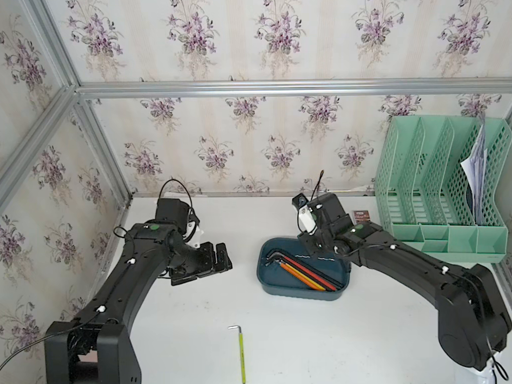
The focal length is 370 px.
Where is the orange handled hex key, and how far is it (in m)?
(302, 279), 1.007 m
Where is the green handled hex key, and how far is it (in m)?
(243, 362), 0.869 m
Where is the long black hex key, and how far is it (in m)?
(275, 250), 1.049 m
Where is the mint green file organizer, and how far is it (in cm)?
(444, 185), 124.8 cm
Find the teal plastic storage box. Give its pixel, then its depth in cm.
(277, 281), 106.2 cm
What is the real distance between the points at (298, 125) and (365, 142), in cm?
22.1
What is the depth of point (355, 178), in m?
1.244
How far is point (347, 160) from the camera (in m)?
1.196
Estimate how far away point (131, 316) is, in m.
0.510
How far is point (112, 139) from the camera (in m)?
1.101
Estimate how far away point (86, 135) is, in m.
1.040
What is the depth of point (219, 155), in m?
1.161
